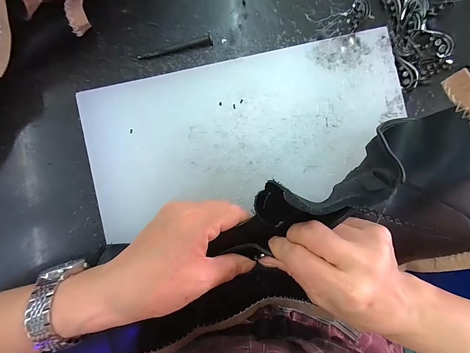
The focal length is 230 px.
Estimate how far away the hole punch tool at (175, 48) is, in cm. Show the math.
Opposite edges: (139, 59), (212, 36)
Actual size across the view ≈ 8.1 cm
Size in the image = √((212 − 139)² + (59 − 36)²) = 77 px
Distance = focal length × actual size ÷ size in the image = 230 × 8.1 ÷ 77 = 24.2 cm
